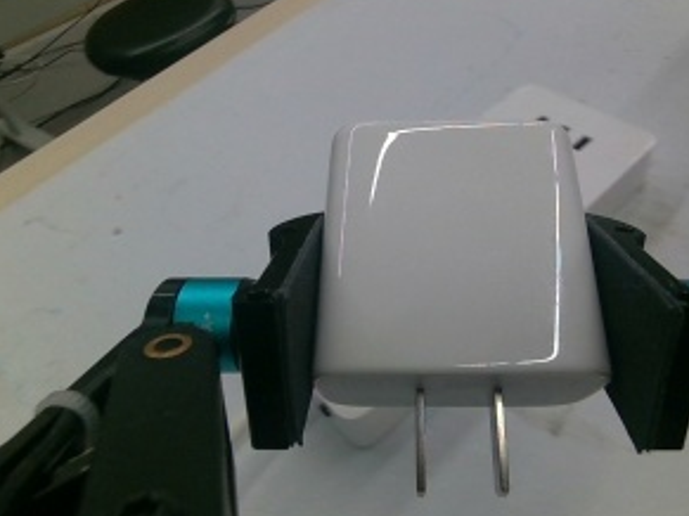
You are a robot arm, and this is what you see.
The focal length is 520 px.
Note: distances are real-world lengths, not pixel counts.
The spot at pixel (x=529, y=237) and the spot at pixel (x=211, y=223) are 10 inches apart.
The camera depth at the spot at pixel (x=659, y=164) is 11 inches.
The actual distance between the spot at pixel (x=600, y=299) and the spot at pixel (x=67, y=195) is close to 14 inches.
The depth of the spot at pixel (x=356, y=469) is 8 inches.
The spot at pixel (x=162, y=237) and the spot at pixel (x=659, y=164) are 12 inches apart.
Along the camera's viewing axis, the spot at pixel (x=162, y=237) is 13 inches out.
